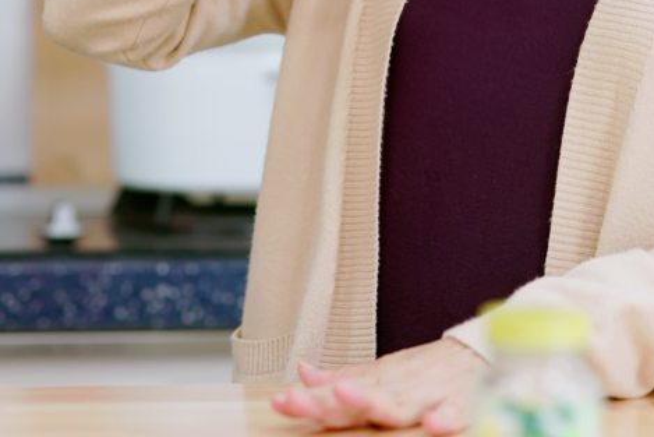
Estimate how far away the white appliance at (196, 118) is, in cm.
277.6
